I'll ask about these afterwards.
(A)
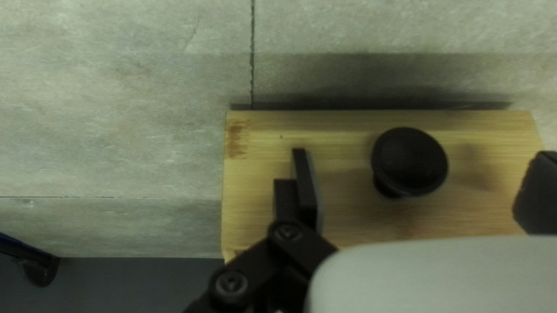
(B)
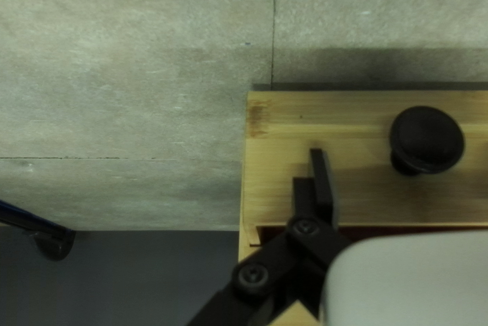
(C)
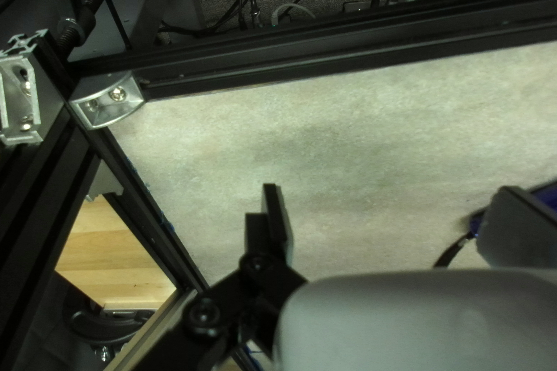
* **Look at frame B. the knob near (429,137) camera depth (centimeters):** 15.9
